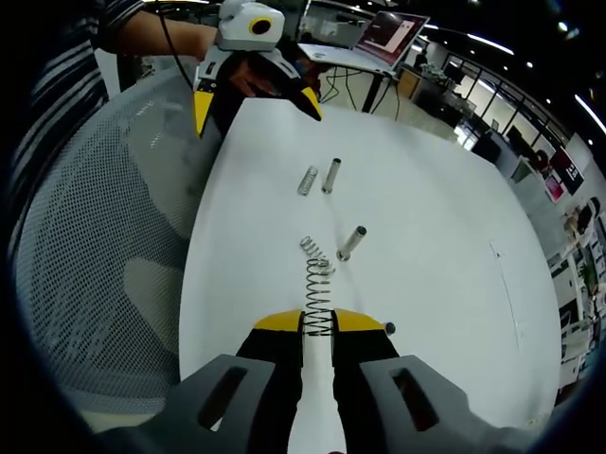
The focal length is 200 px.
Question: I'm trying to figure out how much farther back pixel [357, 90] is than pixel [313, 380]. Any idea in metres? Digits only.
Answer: 2.601

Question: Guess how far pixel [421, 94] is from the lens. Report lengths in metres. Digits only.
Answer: 3.440

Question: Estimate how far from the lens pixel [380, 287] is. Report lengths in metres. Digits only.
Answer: 0.226

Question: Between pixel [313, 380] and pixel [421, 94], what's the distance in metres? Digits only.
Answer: 5.273

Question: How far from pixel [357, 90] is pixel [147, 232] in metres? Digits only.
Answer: 3.556

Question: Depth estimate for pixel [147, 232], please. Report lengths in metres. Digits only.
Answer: 0.178

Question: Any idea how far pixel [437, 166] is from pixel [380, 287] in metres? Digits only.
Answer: 0.412

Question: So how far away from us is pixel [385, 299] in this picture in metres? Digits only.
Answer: 0.218

